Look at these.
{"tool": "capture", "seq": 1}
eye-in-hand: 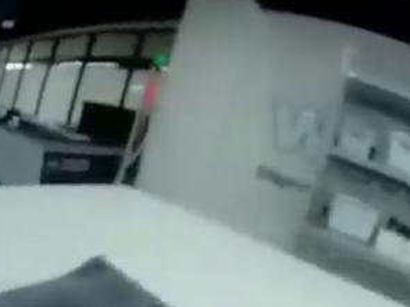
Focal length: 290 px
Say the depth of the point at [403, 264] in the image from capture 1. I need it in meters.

1.73

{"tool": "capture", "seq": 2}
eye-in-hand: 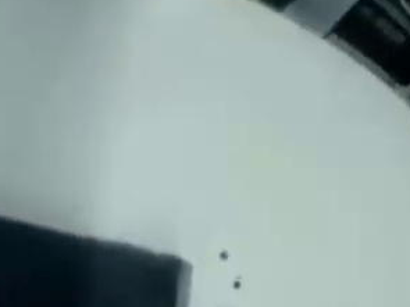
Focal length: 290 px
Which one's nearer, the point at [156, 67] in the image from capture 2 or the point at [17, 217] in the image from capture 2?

point at [17, 217] in the image from capture 2

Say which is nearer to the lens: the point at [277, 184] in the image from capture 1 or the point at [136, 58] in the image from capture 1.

point at [277, 184] in the image from capture 1

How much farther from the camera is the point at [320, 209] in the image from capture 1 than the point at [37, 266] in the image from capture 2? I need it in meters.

1.97

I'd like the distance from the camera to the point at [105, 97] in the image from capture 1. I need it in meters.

4.31

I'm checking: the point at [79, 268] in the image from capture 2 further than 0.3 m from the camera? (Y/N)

N

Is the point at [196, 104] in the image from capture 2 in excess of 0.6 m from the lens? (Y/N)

N

